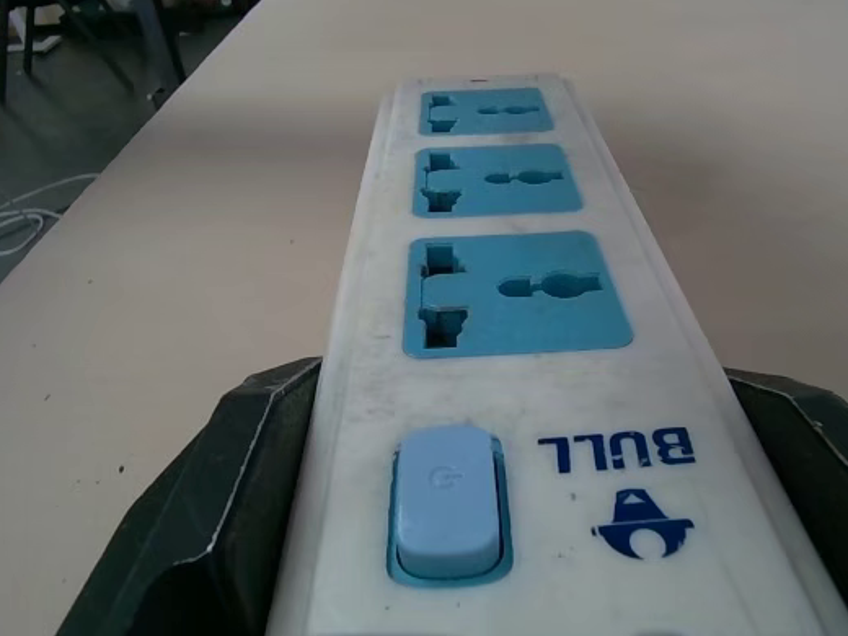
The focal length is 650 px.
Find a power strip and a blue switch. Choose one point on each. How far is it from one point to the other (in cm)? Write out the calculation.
Power strip: at (579, 501), depth ≈ 7.0 cm
Blue switch: at (446, 486), depth ≈ 6.9 cm
Difference in the image plane ≈ 1.5 cm
Depth difference = 7.0 - 6.9 = 0.1 cm
Total distance = √(difference in the image plane² + depth difference²) = √(1.5² + 0.1²) = 1.5 cm
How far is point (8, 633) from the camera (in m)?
0.11
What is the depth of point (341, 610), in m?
0.06
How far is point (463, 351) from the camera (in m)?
0.09
